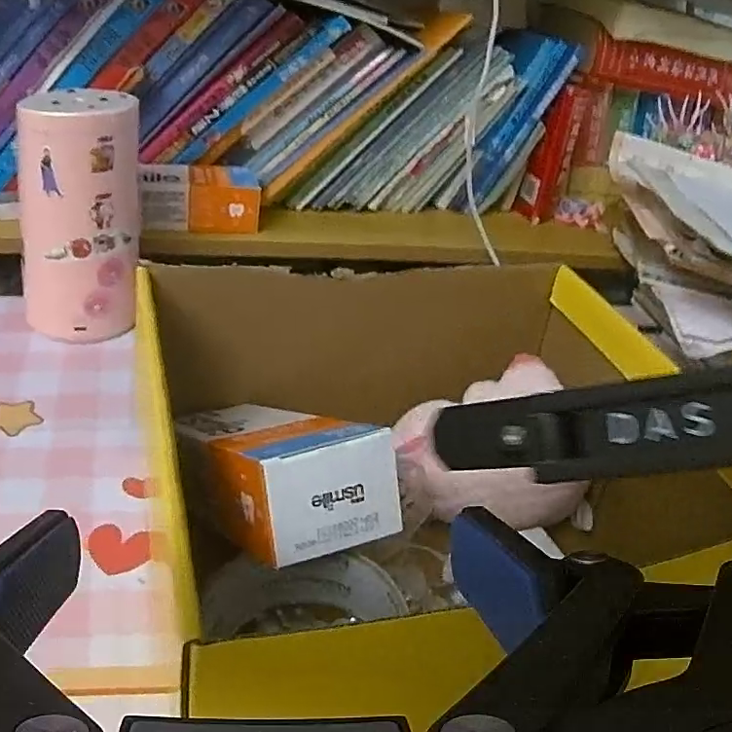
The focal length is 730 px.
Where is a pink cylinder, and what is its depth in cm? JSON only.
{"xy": [76, 217], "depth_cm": 46.0}
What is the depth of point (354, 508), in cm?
26.0
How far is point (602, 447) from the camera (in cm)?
14.0
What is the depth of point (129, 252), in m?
0.50
